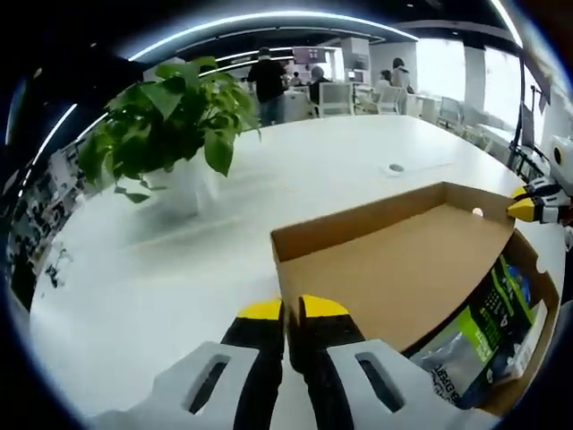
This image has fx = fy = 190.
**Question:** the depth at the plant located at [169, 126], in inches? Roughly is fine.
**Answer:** 8 in

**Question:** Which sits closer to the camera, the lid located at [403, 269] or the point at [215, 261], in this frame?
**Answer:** the lid located at [403, 269]

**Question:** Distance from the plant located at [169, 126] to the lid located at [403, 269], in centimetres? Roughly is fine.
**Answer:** 34 cm

